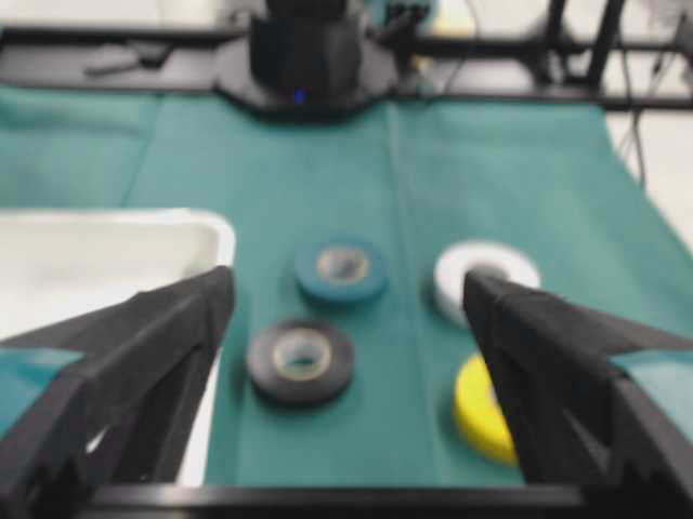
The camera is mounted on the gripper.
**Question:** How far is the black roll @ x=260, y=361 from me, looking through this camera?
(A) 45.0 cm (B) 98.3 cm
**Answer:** A

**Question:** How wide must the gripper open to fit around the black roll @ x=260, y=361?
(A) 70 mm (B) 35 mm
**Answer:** A

